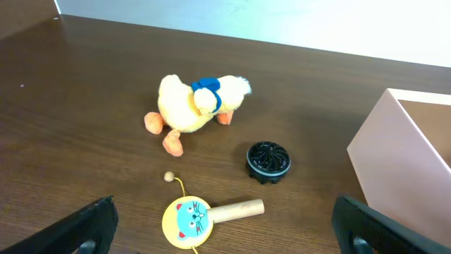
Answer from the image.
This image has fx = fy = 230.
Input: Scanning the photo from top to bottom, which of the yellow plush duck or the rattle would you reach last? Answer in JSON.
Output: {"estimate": "the rattle"}
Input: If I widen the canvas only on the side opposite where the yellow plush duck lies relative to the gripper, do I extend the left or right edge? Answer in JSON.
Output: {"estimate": "right"}
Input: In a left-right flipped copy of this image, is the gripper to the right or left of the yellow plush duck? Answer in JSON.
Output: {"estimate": "left"}
